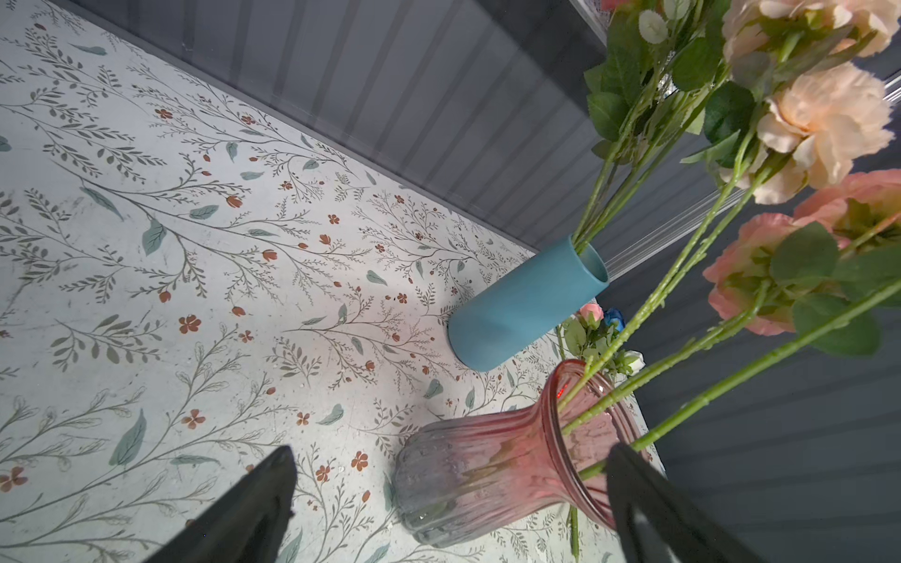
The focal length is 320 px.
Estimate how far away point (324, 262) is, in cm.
40.4
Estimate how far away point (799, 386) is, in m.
0.56
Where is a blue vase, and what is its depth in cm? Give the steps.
Position in the image: (526, 301)
Edges: (454, 353), (599, 254)
Apparent size = √((599 - 454)² + (353 - 254)²) = 176 px
Physical size ≈ 22.4 cm
Distance = focal length × physical size / apparent size = 320 × 22.4 / 176 = 40.7 cm
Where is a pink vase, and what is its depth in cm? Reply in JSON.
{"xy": [487, 482], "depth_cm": 24.3}
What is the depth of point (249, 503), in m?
0.07
